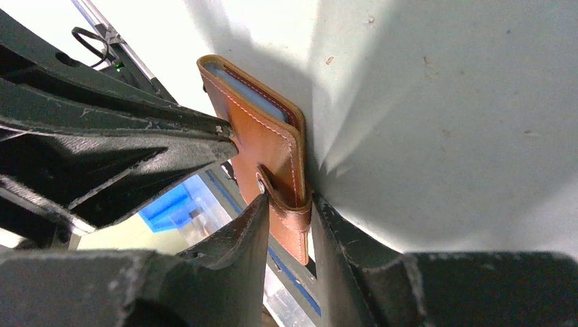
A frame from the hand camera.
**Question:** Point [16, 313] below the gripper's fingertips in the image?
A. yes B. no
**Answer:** A. yes

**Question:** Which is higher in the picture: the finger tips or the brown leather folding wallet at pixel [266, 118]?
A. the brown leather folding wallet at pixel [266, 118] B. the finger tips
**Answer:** A. the brown leather folding wallet at pixel [266, 118]

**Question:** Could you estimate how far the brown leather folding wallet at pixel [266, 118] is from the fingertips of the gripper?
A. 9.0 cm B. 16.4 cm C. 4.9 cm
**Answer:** C. 4.9 cm

